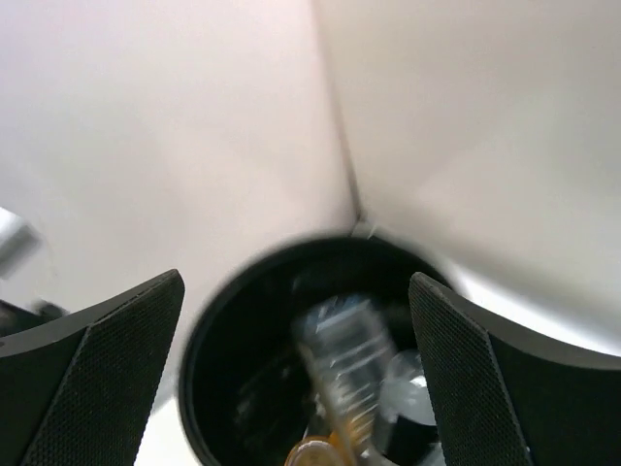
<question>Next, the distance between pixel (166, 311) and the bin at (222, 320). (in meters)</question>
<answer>0.244 metres</answer>
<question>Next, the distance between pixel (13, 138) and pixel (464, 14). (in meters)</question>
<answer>0.520 metres</answer>
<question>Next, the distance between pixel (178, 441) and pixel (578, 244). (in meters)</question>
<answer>0.619 metres</answer>
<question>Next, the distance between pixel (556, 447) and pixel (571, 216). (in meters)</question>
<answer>0.502 metres</answer>
